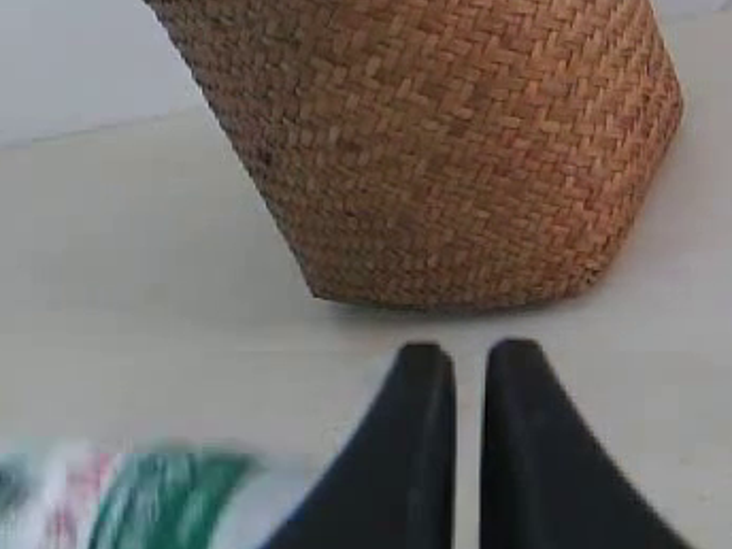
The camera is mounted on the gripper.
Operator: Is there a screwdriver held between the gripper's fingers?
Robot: No, there is nothing held between the gripper's fingers.
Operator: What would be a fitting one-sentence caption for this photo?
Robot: A robot gripper reaches over a pale surface toward a brown woven basket.
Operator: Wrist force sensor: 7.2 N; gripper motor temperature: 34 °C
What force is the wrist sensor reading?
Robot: 7.2 N
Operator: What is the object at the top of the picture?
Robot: A brown woven basket
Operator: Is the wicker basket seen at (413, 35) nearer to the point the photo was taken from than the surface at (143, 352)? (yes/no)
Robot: yes
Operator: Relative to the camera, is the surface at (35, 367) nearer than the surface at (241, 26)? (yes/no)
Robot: no
